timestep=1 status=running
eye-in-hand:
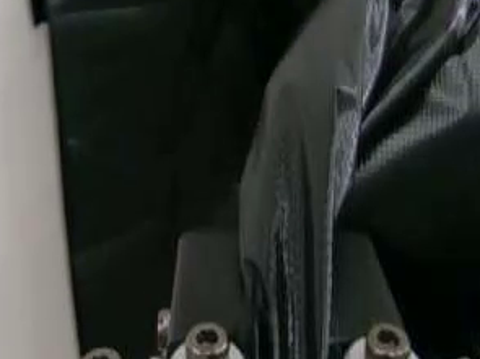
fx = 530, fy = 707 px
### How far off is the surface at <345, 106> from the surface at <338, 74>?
0.6 cm.

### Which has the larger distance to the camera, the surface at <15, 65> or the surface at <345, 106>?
The surface at <15, 65>.

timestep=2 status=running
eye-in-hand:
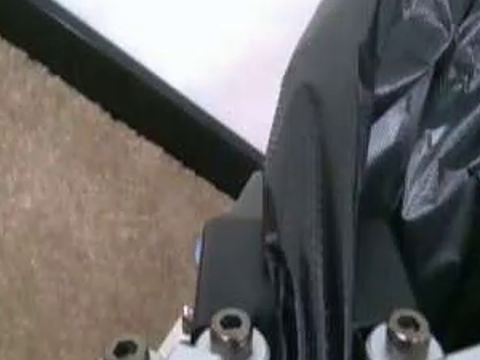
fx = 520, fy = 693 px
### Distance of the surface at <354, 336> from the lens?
9.3 cm.

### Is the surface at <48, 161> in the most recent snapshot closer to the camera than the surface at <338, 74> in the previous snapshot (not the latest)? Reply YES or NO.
NO.

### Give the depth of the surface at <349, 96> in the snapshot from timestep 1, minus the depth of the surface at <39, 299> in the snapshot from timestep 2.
-24.8 cm.

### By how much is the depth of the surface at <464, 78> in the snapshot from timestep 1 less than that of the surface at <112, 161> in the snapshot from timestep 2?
29.2 cm.

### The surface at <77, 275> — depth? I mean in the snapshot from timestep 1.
38.0 cm.

